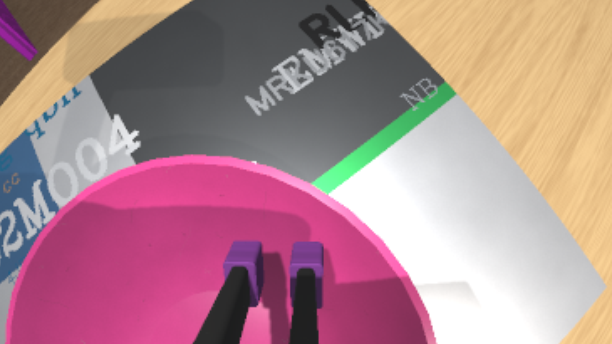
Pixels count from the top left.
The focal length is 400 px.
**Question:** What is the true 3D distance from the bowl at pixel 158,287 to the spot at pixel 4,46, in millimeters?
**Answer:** About 1476 millimetres

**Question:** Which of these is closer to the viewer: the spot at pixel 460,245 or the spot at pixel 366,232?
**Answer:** The spot at pixel 366,232

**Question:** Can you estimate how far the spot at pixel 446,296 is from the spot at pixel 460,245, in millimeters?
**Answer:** About 23 millimetres

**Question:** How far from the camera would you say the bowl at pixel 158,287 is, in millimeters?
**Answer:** About 166 millimetres

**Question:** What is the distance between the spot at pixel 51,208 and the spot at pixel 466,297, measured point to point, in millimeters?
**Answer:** About 211 millimetres

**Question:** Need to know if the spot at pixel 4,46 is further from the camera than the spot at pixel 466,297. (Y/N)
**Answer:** Y

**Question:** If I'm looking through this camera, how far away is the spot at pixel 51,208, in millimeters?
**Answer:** About 183 millimetres

